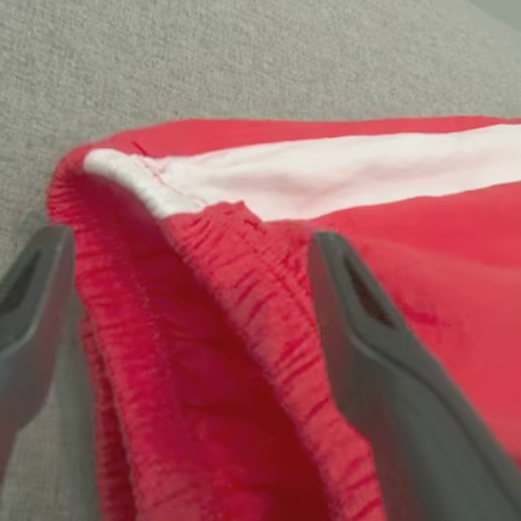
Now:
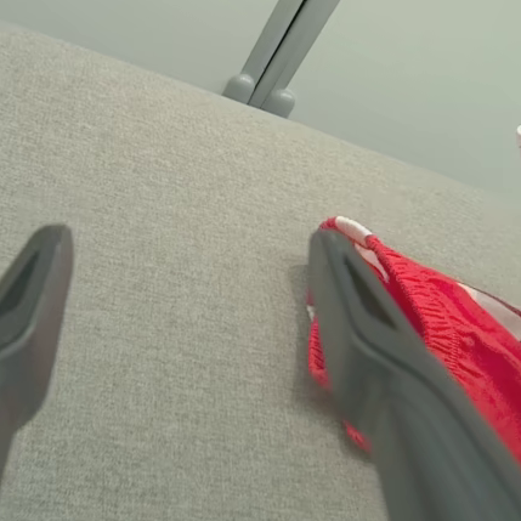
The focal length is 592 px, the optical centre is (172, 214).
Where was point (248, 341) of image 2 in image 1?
hidden
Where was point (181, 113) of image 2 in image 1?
out of view
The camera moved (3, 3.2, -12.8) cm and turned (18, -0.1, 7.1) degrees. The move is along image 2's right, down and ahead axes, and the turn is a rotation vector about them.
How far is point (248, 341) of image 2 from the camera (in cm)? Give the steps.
Match in image 1: hidden, so can't triangulate
Depth ≈ 29.3 cm
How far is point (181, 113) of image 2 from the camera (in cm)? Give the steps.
Match in image 1: out of view, so can't triangulate
Depth ≈ 44.1 cm
